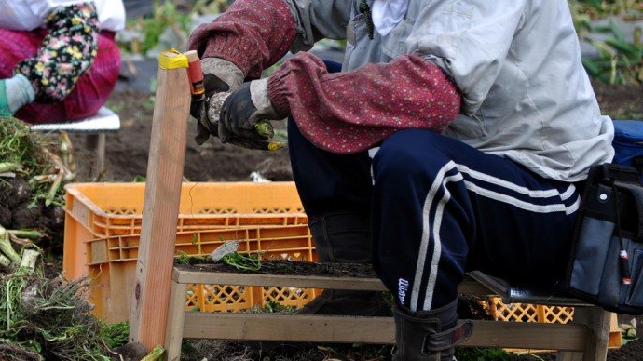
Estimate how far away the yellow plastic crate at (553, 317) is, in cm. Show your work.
Endpoints: (482, 300), (622, 335)
Physical size ≈ 34.7 cm
Size in pixels = √((622 - 482)² + (335 - 300)²) = 144 px
Focal length ≈ 2090 px
Distance from the camera = focal length × physical size / size in pixels = 2090 × 34.7 / 144 = 503.6 cm
